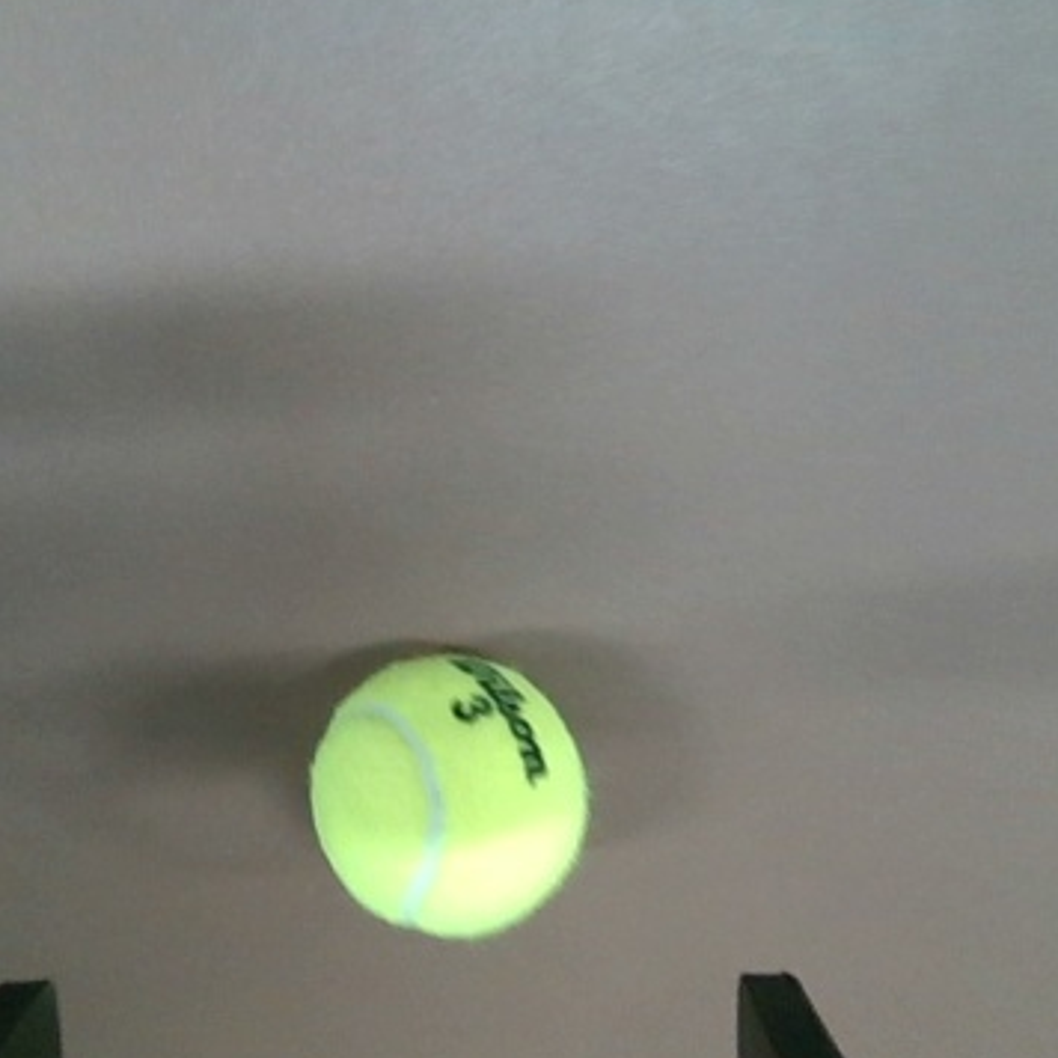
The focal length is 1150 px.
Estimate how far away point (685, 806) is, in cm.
32.6
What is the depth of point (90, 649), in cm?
30.6
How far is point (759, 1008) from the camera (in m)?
0.139
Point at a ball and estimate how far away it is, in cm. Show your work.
Location: (453, 792)
Edge pixels: (369, 676), (527, 913)
Size in the image = sqrt((527 - 369)^2 + (913 - 676)^2) = 285 px
Real size ≈ 6.6 cm
Distance from the camera = focal length * real size / size in the image = 1150 * 6.6 / 285 = 26.6 cm
